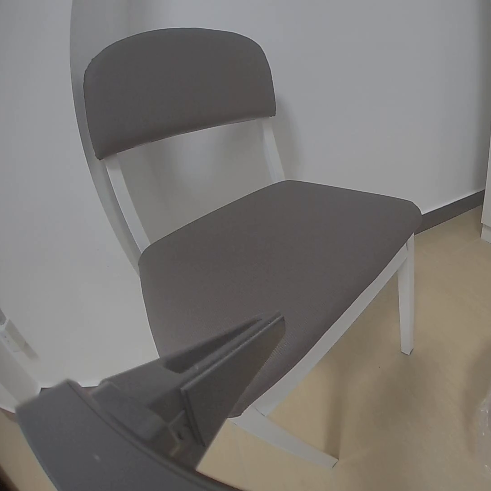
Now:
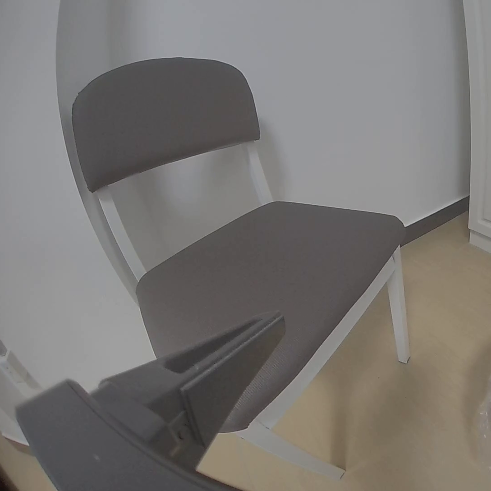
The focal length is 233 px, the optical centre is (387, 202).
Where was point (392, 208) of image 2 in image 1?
[407, 194]
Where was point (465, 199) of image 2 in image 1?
[480, 192]
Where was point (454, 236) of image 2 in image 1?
[466, 230]
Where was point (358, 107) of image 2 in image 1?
[377, 90]
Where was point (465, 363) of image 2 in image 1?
[468, 359]
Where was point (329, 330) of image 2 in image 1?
[336, 317]
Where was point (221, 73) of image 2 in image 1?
[238, 46]
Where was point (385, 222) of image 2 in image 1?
[401, 207]
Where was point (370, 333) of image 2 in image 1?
[375, 321]
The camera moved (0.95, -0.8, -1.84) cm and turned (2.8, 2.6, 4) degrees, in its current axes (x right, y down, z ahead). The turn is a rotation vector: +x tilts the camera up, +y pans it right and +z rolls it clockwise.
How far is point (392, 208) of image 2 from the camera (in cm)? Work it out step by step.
In image 1: (407, 194)
Lens distortion: small
Without the rotation = (407, 194) rotated by (-2.8, -2.6, -4) degrees = (396, 204)
Disparity in x = 396 − 392 = 4 px, too small to triangulate
Depth ≈ 96.4 cm
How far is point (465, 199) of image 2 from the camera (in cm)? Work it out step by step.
In image 1: (480, 192)
Lens distortion: small
Without the rotation = (480, 192) rotated by (-2.8, -2.6, -4) degrees = (467, 197)
Disparity in x = 467 − 465 = 2 px, too small to triangulate
Depth ≈ 125.4 cm
